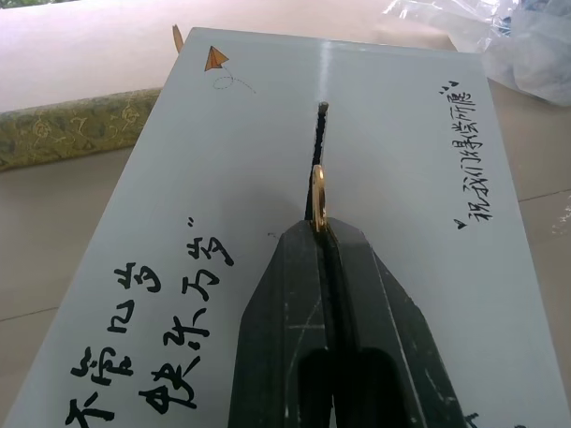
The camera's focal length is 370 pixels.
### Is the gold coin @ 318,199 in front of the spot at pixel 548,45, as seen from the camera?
yes

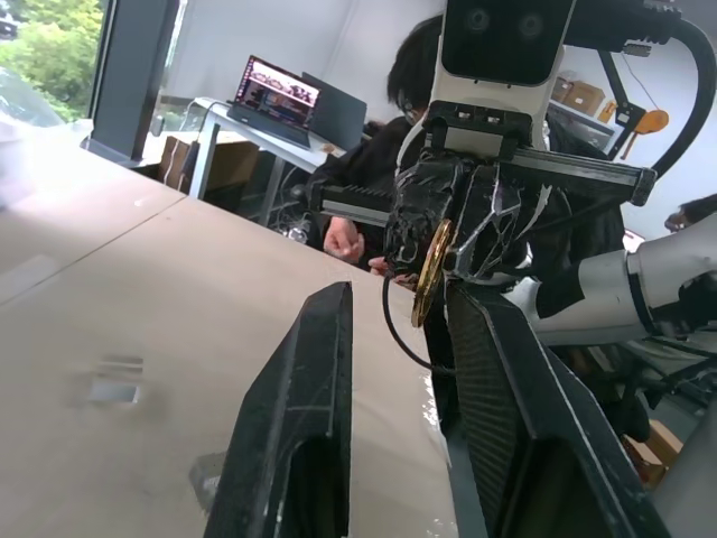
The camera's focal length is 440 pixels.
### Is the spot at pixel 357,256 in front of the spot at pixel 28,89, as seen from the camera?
no

